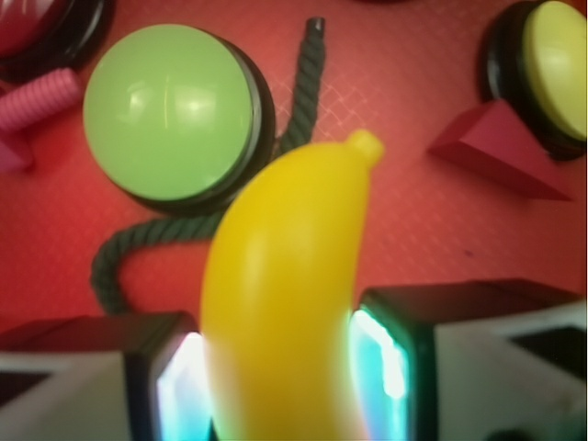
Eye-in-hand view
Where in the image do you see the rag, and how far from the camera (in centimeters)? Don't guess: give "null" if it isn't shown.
null

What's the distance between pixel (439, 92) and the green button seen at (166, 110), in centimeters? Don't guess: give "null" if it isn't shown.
roughly 13.0 centimetres

